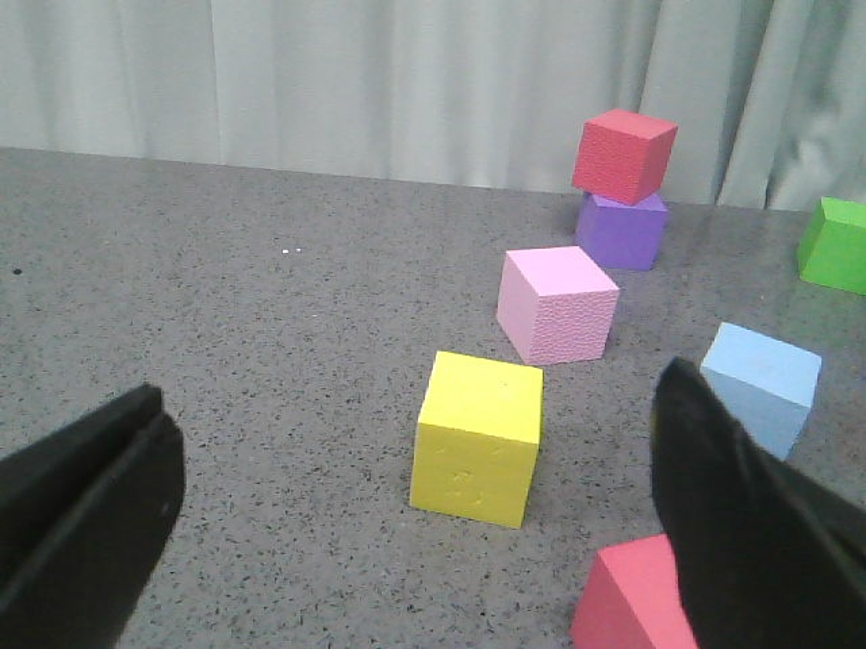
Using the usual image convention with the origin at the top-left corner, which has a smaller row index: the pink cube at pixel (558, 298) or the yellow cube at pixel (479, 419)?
the pink cube
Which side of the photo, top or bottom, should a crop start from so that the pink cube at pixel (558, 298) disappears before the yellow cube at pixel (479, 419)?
top
